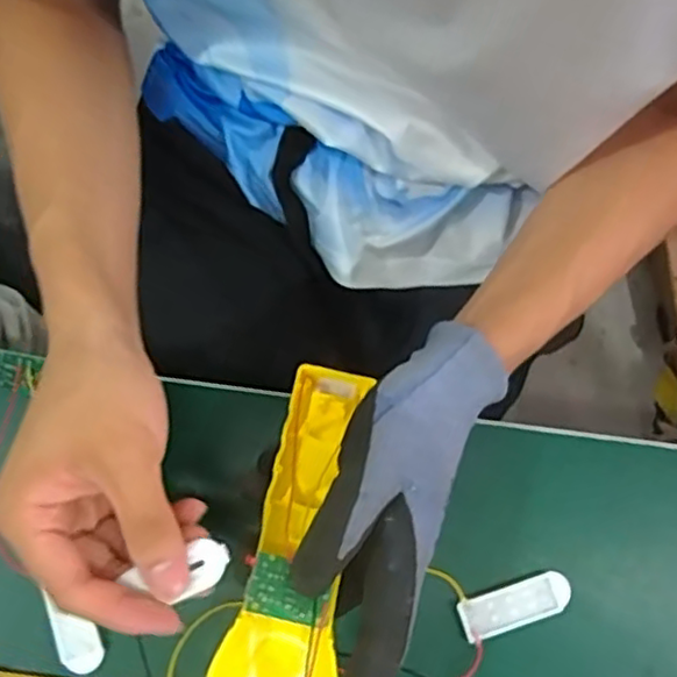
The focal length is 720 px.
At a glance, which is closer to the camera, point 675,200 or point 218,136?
point 675,200

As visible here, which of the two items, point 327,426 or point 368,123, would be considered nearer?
point 327,426

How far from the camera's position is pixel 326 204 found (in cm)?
46.4

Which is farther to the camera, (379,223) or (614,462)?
(379,223)

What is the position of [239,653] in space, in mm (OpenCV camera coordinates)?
(-42, 133, 306)

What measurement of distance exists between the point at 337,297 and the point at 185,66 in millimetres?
191

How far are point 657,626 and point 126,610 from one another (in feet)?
0.89

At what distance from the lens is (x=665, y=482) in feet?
1.29

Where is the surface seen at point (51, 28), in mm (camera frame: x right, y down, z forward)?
(-156, -168, 393)

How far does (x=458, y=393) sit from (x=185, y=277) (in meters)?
0.23

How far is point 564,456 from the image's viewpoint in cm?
39.3

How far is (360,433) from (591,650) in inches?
7.01

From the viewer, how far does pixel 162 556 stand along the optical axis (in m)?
0.29

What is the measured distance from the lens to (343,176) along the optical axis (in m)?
0.46

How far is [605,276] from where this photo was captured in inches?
15.13

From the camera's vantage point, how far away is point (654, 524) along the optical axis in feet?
1.27

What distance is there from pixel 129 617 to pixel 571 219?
0.29 meters

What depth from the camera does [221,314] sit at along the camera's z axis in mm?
479

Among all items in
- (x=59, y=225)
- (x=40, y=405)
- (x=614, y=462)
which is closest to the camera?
(x=40, y=405)

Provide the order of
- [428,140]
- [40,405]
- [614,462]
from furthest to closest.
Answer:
[428,140] → [614,462] → [40,405]

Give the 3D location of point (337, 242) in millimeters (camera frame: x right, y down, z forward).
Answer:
(0, -63, 471)

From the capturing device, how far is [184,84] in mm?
496

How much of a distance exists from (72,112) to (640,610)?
1.311 feet
